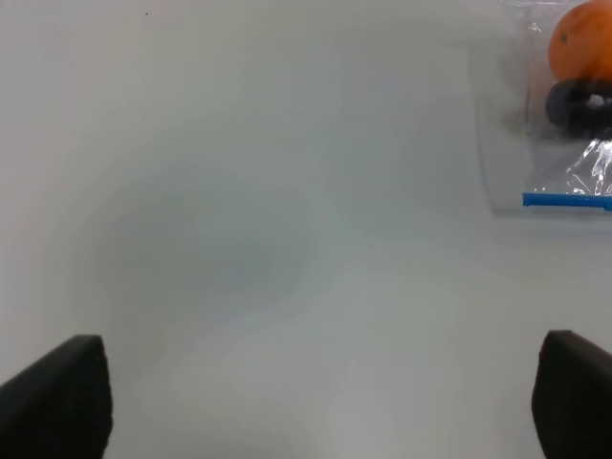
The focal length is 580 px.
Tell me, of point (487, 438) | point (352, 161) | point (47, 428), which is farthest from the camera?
point (352, 161)

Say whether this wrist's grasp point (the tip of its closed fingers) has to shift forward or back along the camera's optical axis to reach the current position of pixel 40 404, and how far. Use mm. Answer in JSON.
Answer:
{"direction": "back", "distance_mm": 33}

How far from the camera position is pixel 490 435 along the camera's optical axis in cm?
36.5

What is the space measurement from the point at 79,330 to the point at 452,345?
256mm

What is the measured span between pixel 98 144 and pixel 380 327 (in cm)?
28.2

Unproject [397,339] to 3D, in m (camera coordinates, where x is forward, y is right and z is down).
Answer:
(0.403, 0.060, 0.074)

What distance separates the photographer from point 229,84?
0.534 metres

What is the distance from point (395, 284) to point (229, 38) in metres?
0.295

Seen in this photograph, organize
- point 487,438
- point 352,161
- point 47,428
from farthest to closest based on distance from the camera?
point 352,161 > point 487,438 > point 47,428

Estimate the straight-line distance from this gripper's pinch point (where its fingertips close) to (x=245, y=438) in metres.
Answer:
0.258

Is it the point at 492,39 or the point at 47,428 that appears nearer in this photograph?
the point at 47,428

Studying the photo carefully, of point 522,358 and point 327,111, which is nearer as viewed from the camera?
point 522,358

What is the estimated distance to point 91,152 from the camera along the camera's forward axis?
489 millimetres

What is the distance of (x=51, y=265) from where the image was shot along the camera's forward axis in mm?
429

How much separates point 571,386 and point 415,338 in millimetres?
312

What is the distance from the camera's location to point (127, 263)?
43.2 centimetres

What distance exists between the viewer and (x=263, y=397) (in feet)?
1.231

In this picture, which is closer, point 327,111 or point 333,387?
point 333,387

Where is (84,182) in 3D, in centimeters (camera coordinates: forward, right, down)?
(47.2, -18.3, -4.1)

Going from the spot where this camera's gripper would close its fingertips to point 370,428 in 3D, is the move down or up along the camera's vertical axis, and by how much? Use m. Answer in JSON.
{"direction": "down", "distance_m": 0.093}

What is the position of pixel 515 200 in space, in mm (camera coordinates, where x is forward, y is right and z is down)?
(480, 168, -27)

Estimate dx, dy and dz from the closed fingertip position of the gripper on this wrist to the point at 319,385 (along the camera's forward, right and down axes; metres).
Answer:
(0.257, 0.002, 0.070)

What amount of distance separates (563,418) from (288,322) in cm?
31.6

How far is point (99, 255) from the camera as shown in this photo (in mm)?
435

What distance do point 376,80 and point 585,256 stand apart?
9.39 inches

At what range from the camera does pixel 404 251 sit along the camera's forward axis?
44.8 cm

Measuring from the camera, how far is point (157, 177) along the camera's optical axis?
47.9 centimetres
